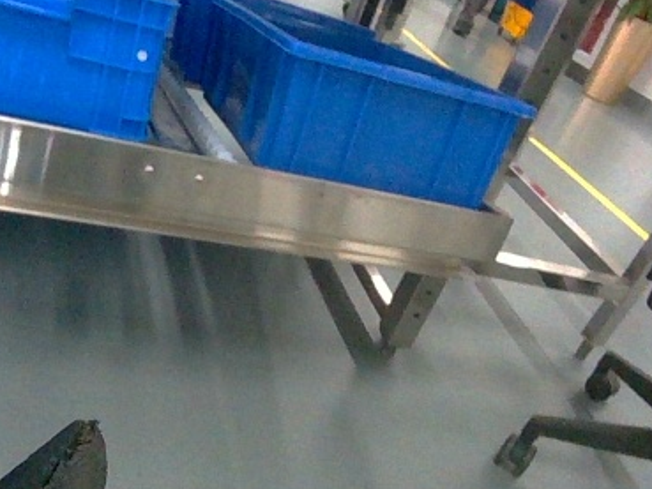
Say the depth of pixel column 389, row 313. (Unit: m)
1.358 metres
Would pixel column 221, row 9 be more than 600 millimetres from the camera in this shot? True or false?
true
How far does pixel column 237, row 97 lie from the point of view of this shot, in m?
0.999 metres
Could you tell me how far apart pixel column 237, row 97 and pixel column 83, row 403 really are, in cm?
47.2 centimetres
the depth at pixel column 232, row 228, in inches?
34.6 inches
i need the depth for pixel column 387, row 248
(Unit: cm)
97.5 centimetres
